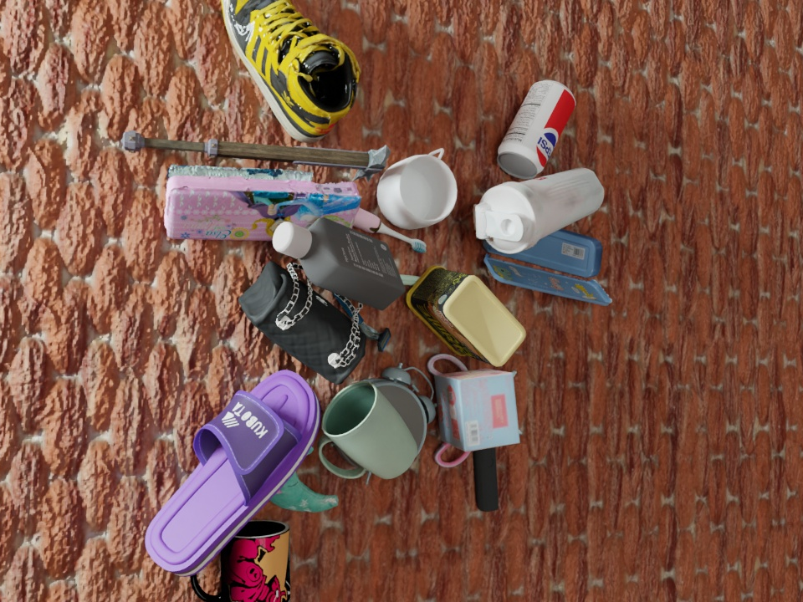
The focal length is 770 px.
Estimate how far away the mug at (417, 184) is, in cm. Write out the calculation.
Edges: (379, 207), (455, 177)
Physical size across the view ≈ 10.9 cm
Apparent size = √((455 − 379)² + (207 − 177)²) = 82 px
Distance = focal length × physical size / apparent size = 770 × 10.9 / 82 = 102.4 cm
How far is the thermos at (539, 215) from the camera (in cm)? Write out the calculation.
Edges: (474, 224), (603, 200)
Physical size across the view ≈ 18.3 cm
Apparent size = √((603 − 474)² + (224 − 200)²) = 131 px
Distance = focal length × physical size / apparent size = 770 × 18.3 / 131 = 107.6 cm
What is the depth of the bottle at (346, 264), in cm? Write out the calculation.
Edges: (274, 231), (404, 286)
Physical size across the view ≈ 17.1 cm
Apparent size = √((404 − 274)² + (286 − 231)²) = 141 px
Distance = focal length × physical size / apparent size = 770 × 17.1 / 141 = 93.4 cm
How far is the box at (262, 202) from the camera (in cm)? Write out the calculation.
Edges: (164, 202), (358, 208)
Physical size across the view ≈ 23.6 cm
Apparent size = √((358 − 164)² + (208 − 202)²) = 194 px
Distance = focal length × physical size / apparent size = 770 × 23.6 / 194 = 93.7 cm
